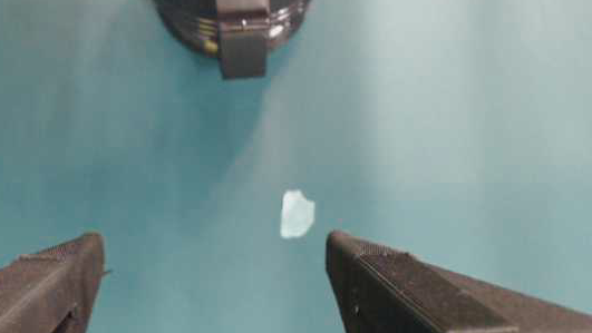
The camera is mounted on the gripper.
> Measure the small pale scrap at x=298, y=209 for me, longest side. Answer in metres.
I make the small pale scrap at x=298, y=209 about 0.02 metres.
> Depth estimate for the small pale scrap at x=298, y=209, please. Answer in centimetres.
That's 27 centimetres.
